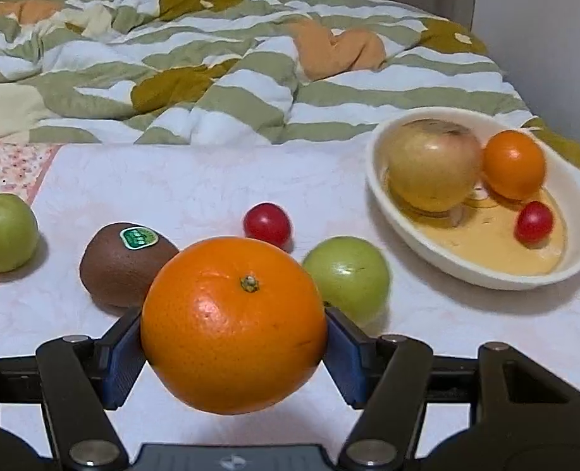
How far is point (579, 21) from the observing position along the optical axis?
2.668 feet

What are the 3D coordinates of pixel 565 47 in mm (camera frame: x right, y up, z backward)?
(637, 405, -879)

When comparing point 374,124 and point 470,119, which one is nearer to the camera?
point 470,119

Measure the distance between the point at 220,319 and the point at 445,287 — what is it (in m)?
0.226

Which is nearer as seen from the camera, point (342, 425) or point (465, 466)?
point (465, 466)

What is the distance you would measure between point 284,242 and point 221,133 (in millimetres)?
385

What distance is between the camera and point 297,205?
34.7 centimetres

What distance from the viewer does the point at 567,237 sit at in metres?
0.336

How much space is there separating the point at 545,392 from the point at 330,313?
68 millimetres

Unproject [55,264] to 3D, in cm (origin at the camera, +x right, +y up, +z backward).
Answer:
(-15.4, -2.1, -28.7)

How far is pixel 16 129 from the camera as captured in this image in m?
0.676

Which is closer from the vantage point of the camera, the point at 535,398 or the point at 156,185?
the point at 535,398

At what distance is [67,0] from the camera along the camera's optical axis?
1.014 meters

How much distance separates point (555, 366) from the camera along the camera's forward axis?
0.865 ft

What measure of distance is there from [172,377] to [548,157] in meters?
0.382

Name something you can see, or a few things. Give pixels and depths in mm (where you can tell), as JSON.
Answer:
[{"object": "cloth", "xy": [160, 182], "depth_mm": 352}, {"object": "kiwi", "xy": [123, 264], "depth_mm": 251}, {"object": "small orange", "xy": [513, 165], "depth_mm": 341}, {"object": "rumpled striped quilt", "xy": [160, 67]}, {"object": "big orange", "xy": [233, 324], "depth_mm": 114}, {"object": "bowl", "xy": [568, 268], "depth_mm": 286}]

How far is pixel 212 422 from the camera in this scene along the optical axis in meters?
0.229

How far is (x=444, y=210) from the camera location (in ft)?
1.075
